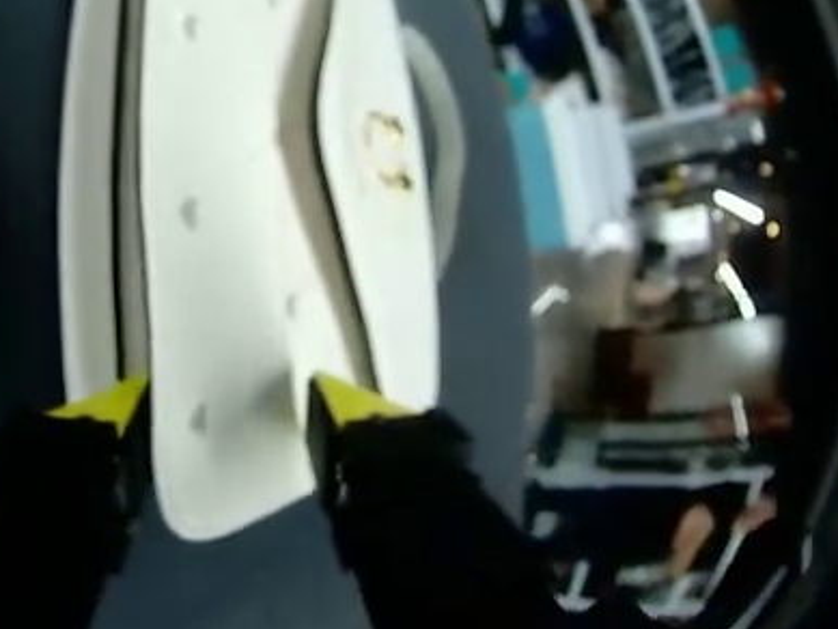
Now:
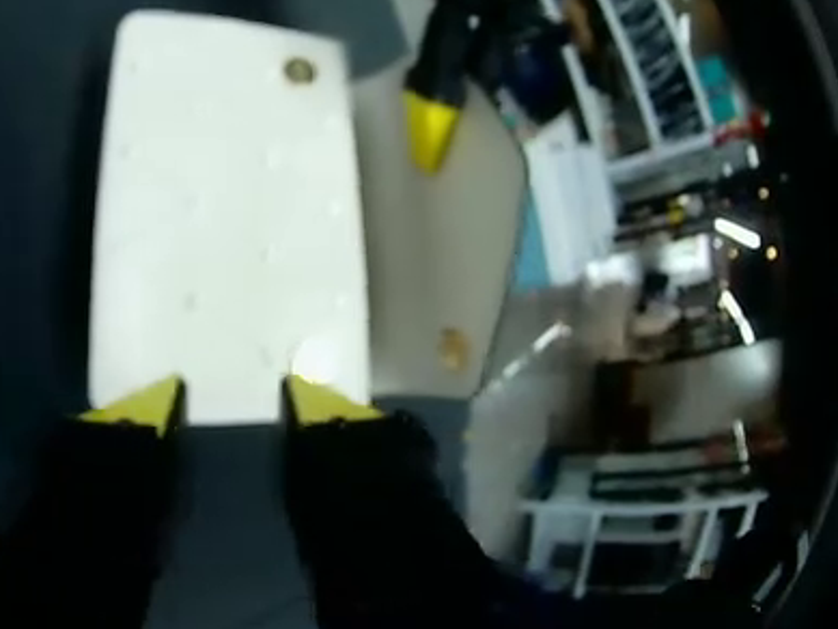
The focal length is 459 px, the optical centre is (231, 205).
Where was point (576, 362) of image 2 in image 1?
[576, 328]
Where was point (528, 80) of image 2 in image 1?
[537, 40]
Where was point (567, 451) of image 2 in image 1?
[571, 417]
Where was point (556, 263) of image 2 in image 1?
[573, 224]
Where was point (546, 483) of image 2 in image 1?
[551, 449]
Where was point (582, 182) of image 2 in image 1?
[600, 142]
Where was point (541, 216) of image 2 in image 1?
[558, 175]
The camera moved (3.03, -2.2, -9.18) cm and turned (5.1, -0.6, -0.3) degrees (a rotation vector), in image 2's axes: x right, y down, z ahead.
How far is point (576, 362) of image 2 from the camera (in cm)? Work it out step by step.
Match in image 1: (576, 328)
Lens distortion: too large to triangulate
Estimated depth ≈ 310.9 cm
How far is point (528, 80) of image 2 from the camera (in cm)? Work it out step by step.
Match in image 1: (537, 40)
Lens distortion: too large to triangulate
Estimated depth ≈ 247.3 cm
